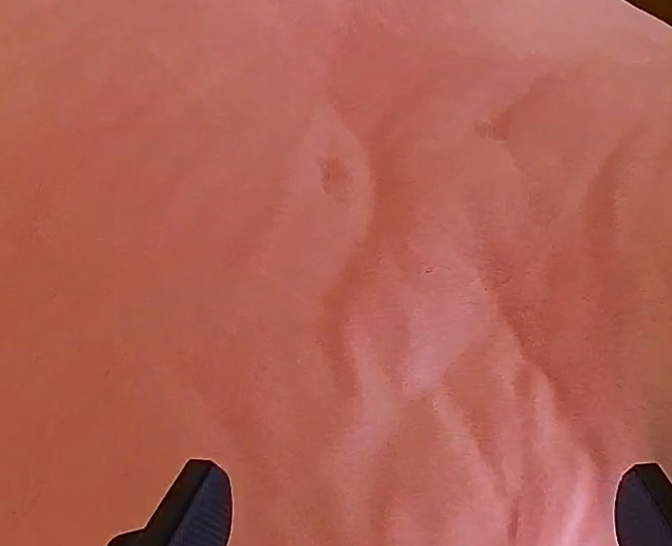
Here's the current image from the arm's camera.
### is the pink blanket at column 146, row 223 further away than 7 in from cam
yes

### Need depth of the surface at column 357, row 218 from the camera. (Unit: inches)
13.4 in

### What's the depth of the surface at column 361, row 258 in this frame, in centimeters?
33.0 cm

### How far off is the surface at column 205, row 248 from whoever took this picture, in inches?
13.6 in

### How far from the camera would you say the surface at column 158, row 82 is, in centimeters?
41.4 cm

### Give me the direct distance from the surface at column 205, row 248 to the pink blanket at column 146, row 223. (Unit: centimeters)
4.4 cm

